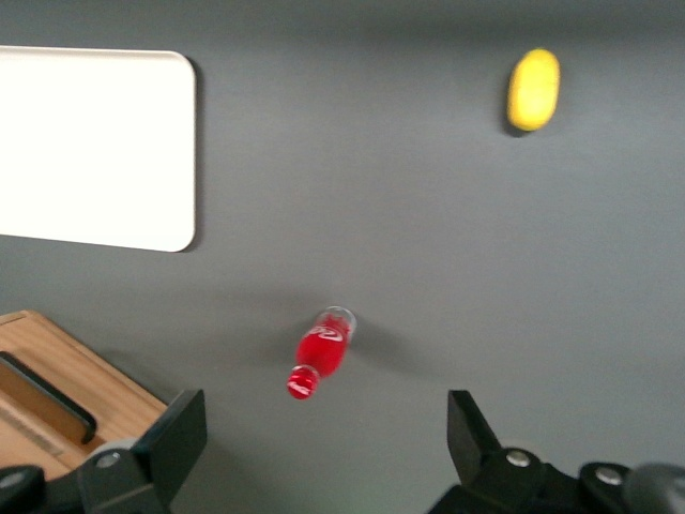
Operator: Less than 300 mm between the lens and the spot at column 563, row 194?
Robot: No.
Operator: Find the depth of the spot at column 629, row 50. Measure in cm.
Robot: About 47.2 cm.
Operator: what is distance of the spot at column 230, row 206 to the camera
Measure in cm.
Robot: About 57.6 cm.
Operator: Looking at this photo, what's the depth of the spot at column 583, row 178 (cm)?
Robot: About 50.3 cm.
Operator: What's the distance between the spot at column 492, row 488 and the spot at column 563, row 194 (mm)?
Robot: About 504 mm.
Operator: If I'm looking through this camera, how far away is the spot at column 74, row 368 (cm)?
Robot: About 60.6 cm.
